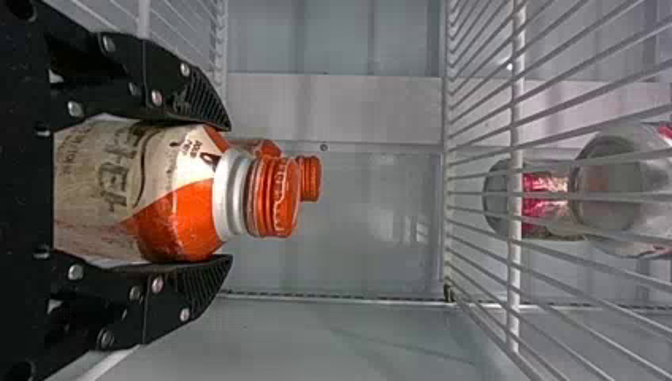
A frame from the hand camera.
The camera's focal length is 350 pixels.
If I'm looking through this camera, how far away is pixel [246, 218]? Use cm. 15.0cm
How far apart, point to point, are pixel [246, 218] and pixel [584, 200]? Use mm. 167mm
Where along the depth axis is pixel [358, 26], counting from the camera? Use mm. 447mm
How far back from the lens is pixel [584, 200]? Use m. 0.174m
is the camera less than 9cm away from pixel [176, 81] no
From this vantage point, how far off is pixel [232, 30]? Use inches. 17.7in
